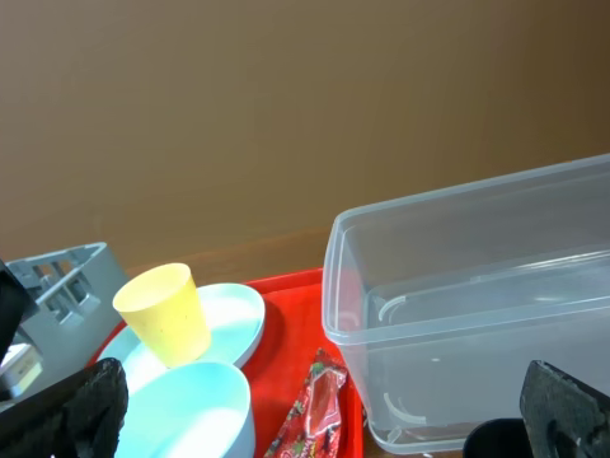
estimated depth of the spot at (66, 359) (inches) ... 16.9
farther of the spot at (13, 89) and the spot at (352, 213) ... spot at (13, 89)
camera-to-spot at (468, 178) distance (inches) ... 22.8
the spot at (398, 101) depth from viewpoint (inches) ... 21.6
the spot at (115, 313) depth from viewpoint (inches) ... 19.9
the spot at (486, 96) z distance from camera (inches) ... 20.9
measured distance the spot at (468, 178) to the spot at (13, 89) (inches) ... 26.2
